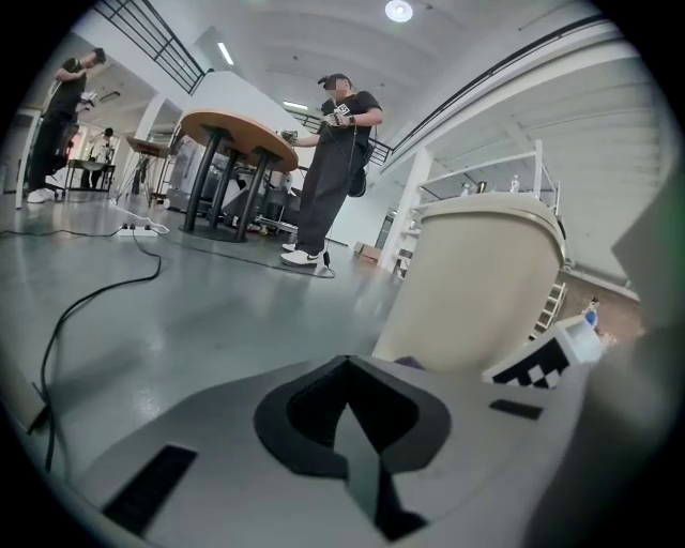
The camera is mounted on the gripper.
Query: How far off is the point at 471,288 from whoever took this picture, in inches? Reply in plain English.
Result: Maybe 7.8 inches.
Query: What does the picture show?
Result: A wide-angle, low view of a large indoor space with people standing around, a round wooden table, cables on a shiny floor and a beige container close by.
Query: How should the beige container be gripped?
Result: Grip it by its upper rim and keep it upright.
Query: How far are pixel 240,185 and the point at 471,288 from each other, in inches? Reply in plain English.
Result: My estimate is 83.5 inches.
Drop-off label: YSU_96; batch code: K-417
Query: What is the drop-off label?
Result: The drop-off label is YSU_96.
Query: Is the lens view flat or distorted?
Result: Distorted, like a fisheye lens
